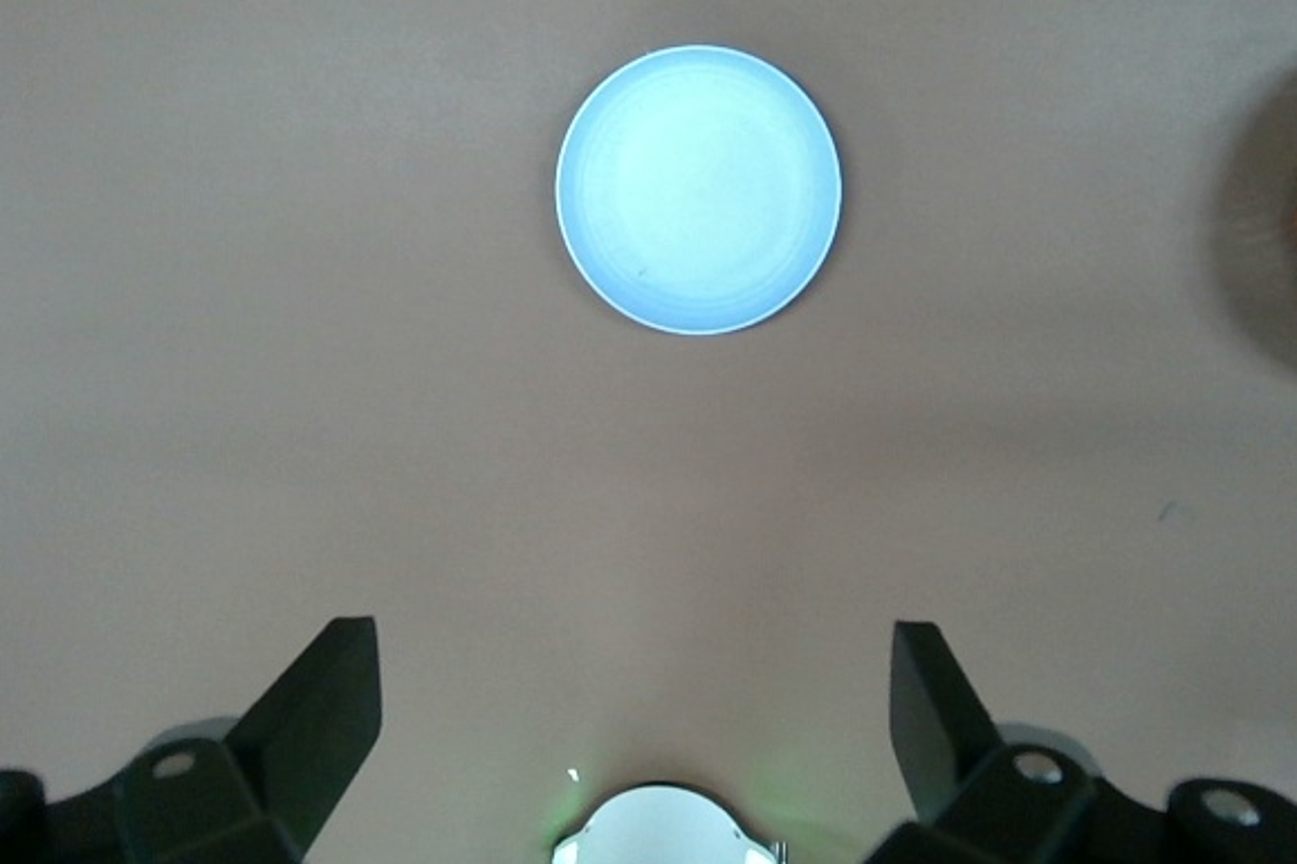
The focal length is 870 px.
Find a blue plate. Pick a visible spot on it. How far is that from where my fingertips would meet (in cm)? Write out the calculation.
Where the fingertips would meet: at (634, 672), depth: about 16.4 cm
Blue plate: at (701, 189), depth: about 61.8 cm
Ahead = object depth - fingertip depth = 61.8 - 16.4 = 45.4 cm
Right of the fingertips: about 1.9 cm
Down from the fingertips: about -17.2 cm
Total distance = sqrt(ahead^2 + right^2 + down^2) = sqrt(45.4^2 + 1.9^2 + (-17.2)^2) = 48.6 cm
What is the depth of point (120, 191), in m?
0.648
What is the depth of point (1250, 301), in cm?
61.3
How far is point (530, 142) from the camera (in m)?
0.622
